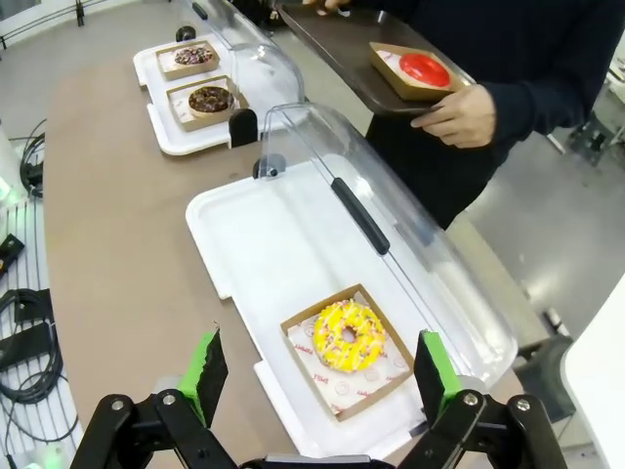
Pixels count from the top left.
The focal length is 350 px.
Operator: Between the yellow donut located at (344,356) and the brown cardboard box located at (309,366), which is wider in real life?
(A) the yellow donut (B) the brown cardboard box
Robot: B
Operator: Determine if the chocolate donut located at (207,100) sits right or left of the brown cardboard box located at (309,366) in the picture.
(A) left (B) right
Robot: A
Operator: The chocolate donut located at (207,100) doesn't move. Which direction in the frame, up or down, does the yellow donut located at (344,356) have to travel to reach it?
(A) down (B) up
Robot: B
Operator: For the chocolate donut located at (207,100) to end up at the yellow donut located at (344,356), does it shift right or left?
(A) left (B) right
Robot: B
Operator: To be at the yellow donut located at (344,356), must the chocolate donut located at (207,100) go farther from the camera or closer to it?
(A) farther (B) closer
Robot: B
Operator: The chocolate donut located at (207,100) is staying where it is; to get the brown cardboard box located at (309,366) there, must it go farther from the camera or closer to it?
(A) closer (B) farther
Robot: B
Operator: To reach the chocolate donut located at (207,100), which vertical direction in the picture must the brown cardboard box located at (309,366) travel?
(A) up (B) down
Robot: A
